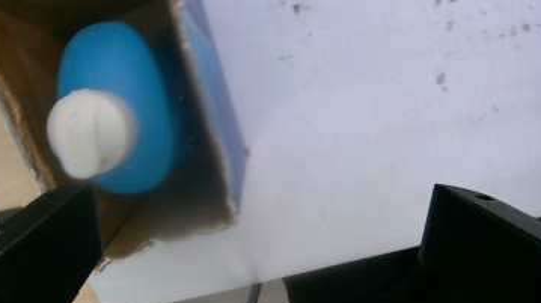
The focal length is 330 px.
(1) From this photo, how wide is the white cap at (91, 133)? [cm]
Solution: About 3.3 cm
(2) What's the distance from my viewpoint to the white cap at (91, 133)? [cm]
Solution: About 12.0 cm
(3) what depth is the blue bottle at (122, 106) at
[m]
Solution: About 0.133 m
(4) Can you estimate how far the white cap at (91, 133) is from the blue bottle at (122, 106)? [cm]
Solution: About 2.0 cm
